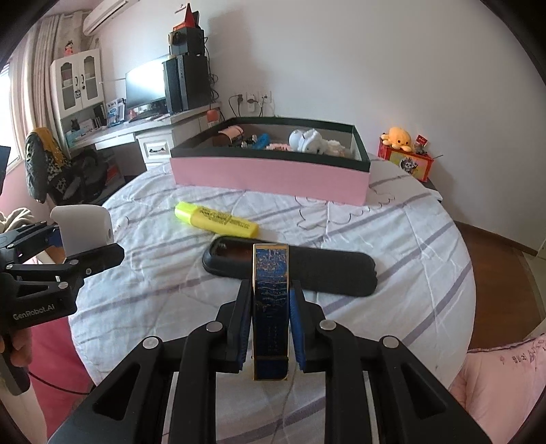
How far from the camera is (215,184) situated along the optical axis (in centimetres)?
28.2

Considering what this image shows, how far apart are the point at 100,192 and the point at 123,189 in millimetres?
1554

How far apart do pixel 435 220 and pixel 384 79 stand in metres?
1.179

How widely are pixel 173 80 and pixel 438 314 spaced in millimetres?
1383

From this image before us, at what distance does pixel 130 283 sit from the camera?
0.511 feet

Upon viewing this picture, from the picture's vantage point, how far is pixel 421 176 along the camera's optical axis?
96.5 cm

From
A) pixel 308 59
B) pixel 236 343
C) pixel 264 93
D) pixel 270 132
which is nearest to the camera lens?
pixel 236 343

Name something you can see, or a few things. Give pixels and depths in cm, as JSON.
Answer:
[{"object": "black remote", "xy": [307, 270], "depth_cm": 15.7}, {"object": "monitor", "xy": [147, 85], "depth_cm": 107.2}, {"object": "yellow highlighter", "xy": [218, 219], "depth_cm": 20.7}]

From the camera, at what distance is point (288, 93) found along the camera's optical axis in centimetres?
108.3

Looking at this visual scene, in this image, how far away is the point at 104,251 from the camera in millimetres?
119

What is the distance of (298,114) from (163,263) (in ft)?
4.215

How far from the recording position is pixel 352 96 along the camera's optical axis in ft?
3.221

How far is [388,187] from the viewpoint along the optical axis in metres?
0.273

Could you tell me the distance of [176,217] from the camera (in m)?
0.229

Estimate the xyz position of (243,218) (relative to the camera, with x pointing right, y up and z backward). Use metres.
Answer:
(-0.027, 0.017, -0.225)

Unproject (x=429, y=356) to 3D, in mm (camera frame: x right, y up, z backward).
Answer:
(114, -86, -97)

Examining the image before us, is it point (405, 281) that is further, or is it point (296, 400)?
point (405, 281)

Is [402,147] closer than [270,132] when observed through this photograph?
No
